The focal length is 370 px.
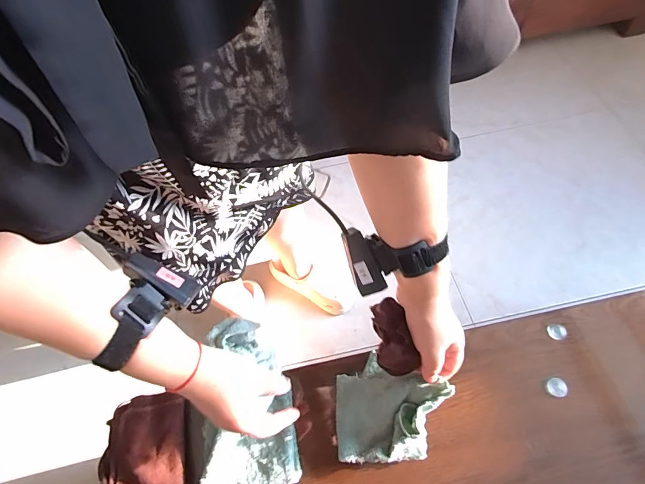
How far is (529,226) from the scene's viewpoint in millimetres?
1217

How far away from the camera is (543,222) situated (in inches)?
47.61

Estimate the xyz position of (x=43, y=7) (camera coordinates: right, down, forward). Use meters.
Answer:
(-0.098, -0.082, 0.128)

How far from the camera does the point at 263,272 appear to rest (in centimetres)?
109.9

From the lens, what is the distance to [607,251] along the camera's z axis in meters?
1.095

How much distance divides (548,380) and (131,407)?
1.828ft

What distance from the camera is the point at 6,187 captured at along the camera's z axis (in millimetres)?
178

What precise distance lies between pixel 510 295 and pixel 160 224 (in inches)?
37.79

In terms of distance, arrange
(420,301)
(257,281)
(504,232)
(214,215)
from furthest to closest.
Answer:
(504,232) > (257,281) > (214,215) > (420,301)

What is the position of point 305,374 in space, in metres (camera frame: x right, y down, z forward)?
(-0.024, 0.189, 0.520)

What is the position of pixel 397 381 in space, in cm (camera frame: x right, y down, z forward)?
(9.3, 17.3, 45.3)

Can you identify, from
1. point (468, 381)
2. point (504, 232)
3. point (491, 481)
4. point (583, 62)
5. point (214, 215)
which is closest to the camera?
point (491, 481)

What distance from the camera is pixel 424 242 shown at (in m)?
0.344

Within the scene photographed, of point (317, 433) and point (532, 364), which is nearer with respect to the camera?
point (532, 364)

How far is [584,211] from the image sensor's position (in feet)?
3.913

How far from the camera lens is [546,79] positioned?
157.5 centimetres

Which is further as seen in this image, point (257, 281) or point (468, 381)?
point (257, 281)

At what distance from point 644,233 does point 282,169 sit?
1193 millimetres

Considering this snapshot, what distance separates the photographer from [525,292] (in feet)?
3.472

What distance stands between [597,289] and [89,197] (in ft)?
4.094

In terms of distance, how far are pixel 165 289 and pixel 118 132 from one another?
198 mm

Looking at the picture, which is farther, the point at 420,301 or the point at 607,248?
the point at 607,248

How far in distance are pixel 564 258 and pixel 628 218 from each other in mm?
282
